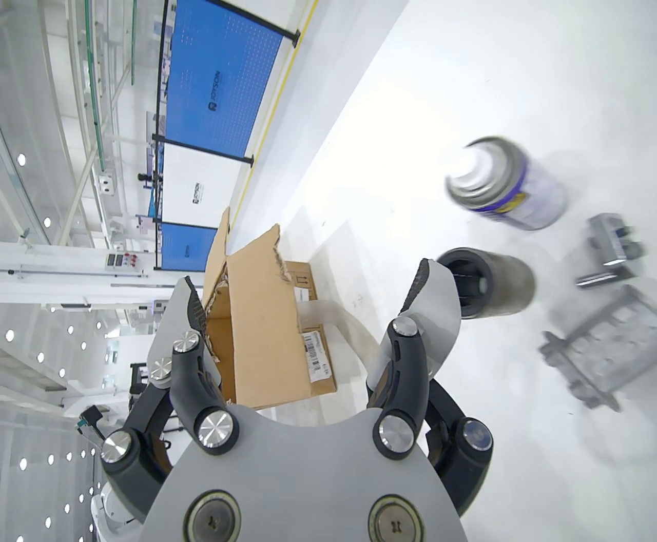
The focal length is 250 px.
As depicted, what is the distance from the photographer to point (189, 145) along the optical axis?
2.838 m

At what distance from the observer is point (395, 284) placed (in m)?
0.311

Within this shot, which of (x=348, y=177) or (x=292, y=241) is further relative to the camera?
(x=292, y=241)

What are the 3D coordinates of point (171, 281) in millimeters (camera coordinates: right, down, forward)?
(-2843, 287, 4884)

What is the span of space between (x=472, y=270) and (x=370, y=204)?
197 millimetres

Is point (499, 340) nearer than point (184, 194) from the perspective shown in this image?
Yes

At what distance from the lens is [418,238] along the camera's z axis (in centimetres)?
28.6

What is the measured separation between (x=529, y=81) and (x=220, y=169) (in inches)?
138.82

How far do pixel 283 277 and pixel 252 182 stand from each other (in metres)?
3.191

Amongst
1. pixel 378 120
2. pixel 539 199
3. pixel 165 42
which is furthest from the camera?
pixel 165 42

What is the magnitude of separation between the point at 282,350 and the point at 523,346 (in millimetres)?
245

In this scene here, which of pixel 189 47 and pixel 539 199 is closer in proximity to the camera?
pixel 539 199

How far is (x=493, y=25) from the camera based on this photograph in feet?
0.696

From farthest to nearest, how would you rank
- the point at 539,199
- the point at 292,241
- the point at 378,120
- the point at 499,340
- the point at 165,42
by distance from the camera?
the point at 165,42, the point at 292,241, the point at 378,120, the point at 499,340, the point at 539,199

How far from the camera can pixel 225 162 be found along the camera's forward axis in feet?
10.356

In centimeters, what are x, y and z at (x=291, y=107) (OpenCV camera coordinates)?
(-23.2, -153.4, 232.1)

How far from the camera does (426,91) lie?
280 mm

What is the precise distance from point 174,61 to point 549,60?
2991mm

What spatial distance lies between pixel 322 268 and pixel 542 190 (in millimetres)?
345

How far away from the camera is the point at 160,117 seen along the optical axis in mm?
2521

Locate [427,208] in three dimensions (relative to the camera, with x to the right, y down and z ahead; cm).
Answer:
(12.8, -6.6, 27.8)

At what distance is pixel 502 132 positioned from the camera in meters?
0.210

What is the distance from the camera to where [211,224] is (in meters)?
4.035
